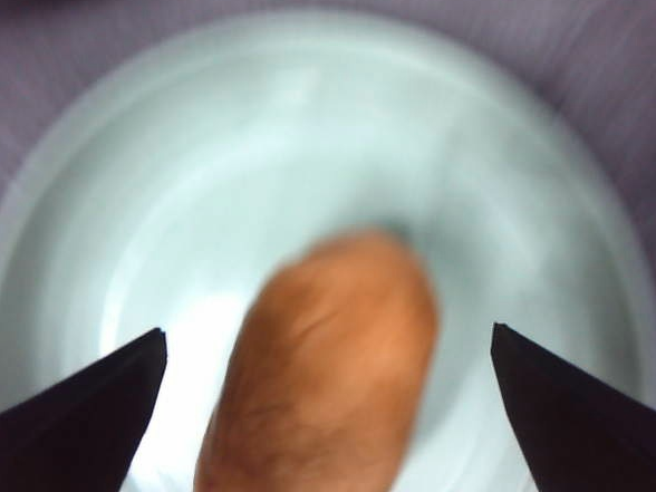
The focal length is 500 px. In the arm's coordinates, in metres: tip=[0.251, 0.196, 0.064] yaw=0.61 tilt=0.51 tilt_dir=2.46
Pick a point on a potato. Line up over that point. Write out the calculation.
Potato: pixel (324, 375)
Where the gripper would land: (333, 343)
Offset right in the picture ≈ 0.001 m
Offset up in the picture ≈ -0.004 m
Picture right, in the arm's axes = (cos(yaw), sin(yaw)) = (cos(0.61), sin(0.61)) = (0.820, 0.573)
Picture up, in the arm's axes = (-sin(yaw), cos(yaw)) = (-0.573, 0.820)
Move = offset right × picture right + offset up × picture up = 0.001 × (0.820, 0.573) + (-0.004) × (-0.573, 0.820) = (0.003, -0.003) m
Goal = tip + move = (0.251, 0.196) + (0.003, -0.003) = (0.254, 0.193) m
Length of the move = √(0.003² + (-0.003)²) = 0.004 m
Lined up to begin with (within 0.02 m)? 0.004 < 0.02, so yes
